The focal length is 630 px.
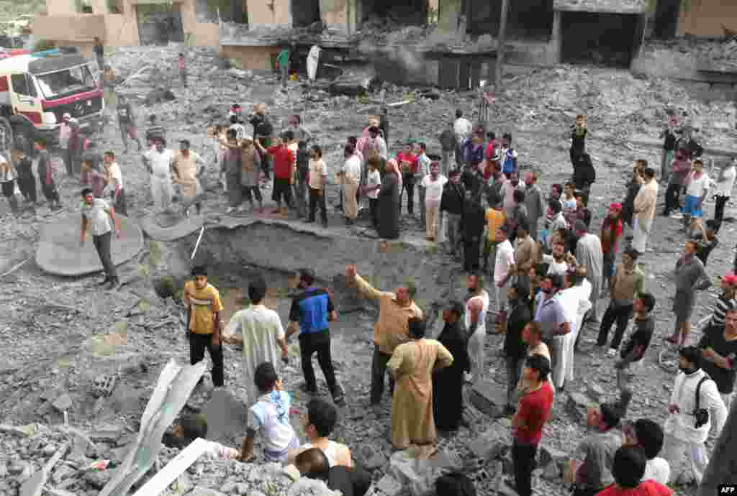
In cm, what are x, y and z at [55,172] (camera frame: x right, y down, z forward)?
(-680, -165, 1368)

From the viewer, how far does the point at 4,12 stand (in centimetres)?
3869

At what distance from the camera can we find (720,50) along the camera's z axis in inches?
690

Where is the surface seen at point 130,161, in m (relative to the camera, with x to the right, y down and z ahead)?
(-5.31, -1.93, 14.06)

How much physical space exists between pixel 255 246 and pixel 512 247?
495cm

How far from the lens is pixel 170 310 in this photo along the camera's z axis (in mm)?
9281

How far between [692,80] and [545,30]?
546cm

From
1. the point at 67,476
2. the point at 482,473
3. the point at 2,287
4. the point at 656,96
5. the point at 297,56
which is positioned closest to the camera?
the point at 67,476

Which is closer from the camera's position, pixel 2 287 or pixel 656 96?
pixel 2 287

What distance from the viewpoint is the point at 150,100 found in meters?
19.8

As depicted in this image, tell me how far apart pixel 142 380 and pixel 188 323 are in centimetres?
121

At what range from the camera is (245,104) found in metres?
19.3

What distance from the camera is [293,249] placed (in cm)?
1095

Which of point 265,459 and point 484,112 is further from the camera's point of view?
point 484,112

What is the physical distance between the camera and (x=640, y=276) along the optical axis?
6949 millimetres

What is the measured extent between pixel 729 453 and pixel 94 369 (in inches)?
258

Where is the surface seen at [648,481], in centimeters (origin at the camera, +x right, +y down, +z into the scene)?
(170, 142, 384)

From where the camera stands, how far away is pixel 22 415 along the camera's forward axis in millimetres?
6879

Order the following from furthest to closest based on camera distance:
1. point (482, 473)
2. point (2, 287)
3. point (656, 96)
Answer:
point (656, 96) > point (2, 287) > point (482, 473)

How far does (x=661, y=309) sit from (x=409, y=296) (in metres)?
4.30

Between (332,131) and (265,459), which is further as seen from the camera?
(332,131)

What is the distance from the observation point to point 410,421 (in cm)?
623

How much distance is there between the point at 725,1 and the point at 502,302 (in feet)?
47.5
